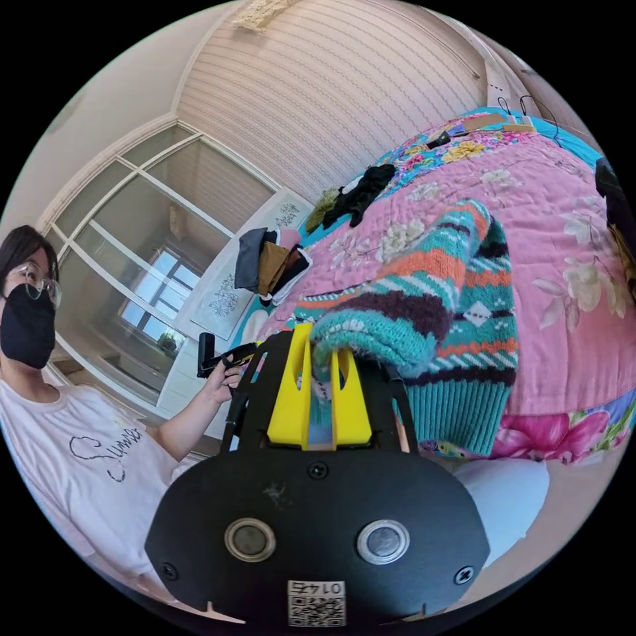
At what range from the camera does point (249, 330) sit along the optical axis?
1.048 meters

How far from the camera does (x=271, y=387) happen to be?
7.6 centimetres

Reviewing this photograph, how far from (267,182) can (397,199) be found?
6.348ft

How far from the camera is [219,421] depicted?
141.3 centimetres

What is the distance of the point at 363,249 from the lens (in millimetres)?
627

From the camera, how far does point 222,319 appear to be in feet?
4.449

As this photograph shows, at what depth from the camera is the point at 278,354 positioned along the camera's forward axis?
3.68 inches

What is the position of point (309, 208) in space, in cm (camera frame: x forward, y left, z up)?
(191.0, 12.0, 134.9)

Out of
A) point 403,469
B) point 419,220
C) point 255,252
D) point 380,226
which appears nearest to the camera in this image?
point 403,469

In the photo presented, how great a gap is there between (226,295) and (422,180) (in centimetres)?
148.2

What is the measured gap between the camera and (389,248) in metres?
0.519

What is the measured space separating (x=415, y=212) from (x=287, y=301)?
68.8 cm

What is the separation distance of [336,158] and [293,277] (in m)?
1.513

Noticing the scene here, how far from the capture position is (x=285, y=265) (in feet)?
2.825

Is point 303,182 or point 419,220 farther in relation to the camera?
point 303,182

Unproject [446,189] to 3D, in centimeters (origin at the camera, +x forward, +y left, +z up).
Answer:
(39.9, -39.4, 41.9)

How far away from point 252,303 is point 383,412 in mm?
1539

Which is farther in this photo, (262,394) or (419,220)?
(419,220)

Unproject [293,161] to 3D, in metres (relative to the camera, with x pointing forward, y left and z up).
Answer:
(1.530, 0.275, 1.760)

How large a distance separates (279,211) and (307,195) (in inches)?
18.39

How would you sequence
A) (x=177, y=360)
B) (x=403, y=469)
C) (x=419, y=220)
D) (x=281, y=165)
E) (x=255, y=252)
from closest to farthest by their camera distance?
(x=403, y=469)
(x=419, y=220)
(x=255, y=252)
(x=177, y=360)
(x=281, y=165)

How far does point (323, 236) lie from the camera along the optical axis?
1.089 meters

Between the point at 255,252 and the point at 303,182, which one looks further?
the point at 303,182
